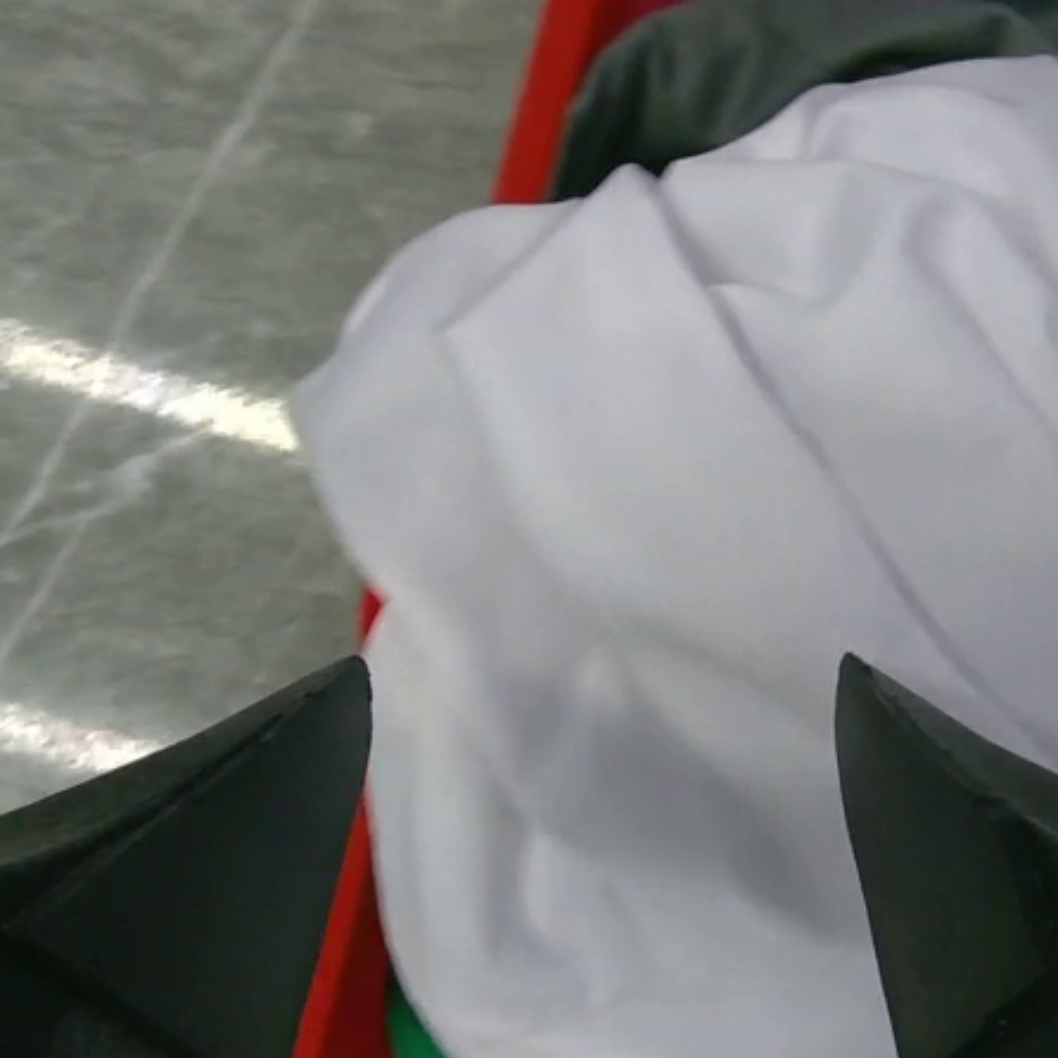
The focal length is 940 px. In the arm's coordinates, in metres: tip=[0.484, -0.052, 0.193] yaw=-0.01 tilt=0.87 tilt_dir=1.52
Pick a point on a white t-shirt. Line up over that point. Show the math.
White t-shirt: at (802, 525)
Going straight down, the gripper lands at: (597, 659)
Gap right in the picture ≈ 0.037 m
Gap up in the picture ≈ 0.025 m
Picture right, in the arm's axes = (cos(yaw), sin(yaw)) = (cos(-0.01), sin(-0.01)) = (1.000, -0.010)
Picture up, in the arm's axes = (-sin(yaw), cos(yaw)) = (0.010, 1.000)
Move = gap right × picture right + gap up × picture up = 0.037 × (1.000, -0.010) + 0.025 × (0.010, 1.000) = (0.037, 0.025) m
New position = tip + move = (0.484, -0.052) + (0.037, 0.025) = (0.521, -0.027) m
Length of the move = √(0.037² + 0.025²) = 0.045 m
Lined up to begin with (within 0.02 m)? 0.045 ≥ 0.02, so no
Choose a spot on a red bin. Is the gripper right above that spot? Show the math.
Red bin: at (330, 1044)
Going straight down, the gripper lands at: (597, 659)
Gap right in the picture ≈ -0.075 m
Gap up in the picture ≈ -0.115 m
Picture right, in the arm's axes = (cos(yaw), sin(yaw)) = (cos(-0.01), sin(-0.01)) = (1.000, -0.010)
Picture up, in the arm's axes = (-sin(yaw), cos(yaw)) = (0.010, 1.000)
Move = gap right × picture right + gap up × picture up = -0.075 × (1.000, -0.010) + (-0.115) × (0.010, 1.000) = (-0.076, -0.114) m
New position = tip + move = (0.484, -0.052) + (-0.076, -0.114) = (0.408, -0.166) m
Length of the move = √((-0.076)² + (-0.114)²) = 0.137 m
Lined up (within 0.02 m)? 0.137 ≥ 0.02, so no
